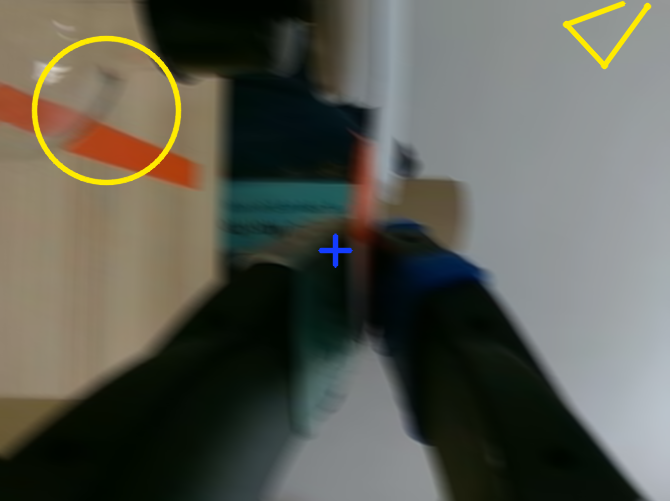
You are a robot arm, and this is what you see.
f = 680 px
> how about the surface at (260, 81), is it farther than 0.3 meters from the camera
Yes.
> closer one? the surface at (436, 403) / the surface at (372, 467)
The surface at (436, 403).
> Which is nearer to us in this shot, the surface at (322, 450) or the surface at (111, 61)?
The surface at (111, 61).
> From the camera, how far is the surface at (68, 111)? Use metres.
0.334 meters.
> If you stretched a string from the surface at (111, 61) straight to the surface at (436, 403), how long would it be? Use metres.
0.108 meters.
